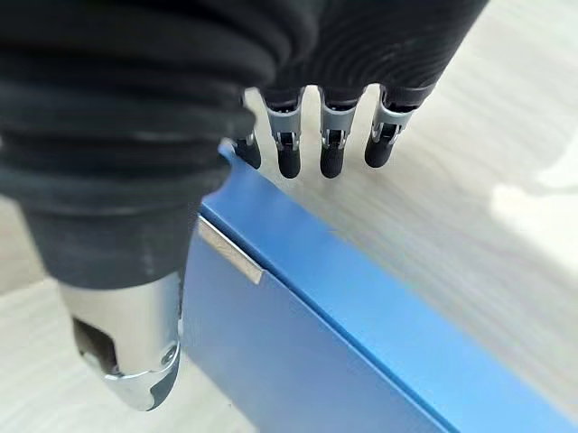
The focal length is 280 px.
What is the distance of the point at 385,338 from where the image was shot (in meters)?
0.109

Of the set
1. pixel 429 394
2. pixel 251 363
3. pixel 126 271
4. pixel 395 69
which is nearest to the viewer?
pixel 126 271

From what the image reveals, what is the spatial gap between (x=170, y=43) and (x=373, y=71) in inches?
2.35

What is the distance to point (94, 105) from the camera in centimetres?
4.1

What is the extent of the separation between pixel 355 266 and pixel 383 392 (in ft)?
0.158

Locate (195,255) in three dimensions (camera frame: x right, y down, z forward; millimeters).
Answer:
(-40, 13, 142)

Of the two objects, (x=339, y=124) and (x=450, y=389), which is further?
(x=339, y=124)

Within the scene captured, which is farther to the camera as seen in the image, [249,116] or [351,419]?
[351,419]

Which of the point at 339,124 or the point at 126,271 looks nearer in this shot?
the point at 126,271

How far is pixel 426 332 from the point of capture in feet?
0.362

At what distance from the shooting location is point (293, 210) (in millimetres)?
124

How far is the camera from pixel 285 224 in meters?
0.120

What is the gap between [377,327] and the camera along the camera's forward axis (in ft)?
0.362

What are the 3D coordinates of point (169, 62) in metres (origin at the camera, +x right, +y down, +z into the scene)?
(-0.015, -0.024, 0.041)

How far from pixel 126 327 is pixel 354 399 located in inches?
4.07

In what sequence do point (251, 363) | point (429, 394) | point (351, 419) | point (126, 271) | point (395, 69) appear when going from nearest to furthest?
point (126, 271)
point (395, 69)
point (429, 394)
point (351, 419)
point (251, 363)

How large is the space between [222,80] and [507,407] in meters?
0.140

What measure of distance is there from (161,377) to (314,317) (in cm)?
5.7

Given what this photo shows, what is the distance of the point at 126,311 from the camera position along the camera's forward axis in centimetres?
6.4

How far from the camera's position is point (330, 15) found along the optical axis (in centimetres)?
6.0

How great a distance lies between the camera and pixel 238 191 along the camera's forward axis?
0.122 metres

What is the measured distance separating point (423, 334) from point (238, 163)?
0.339ft

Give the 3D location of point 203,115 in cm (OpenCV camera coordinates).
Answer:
(-1.2, -2.0, 5.0)
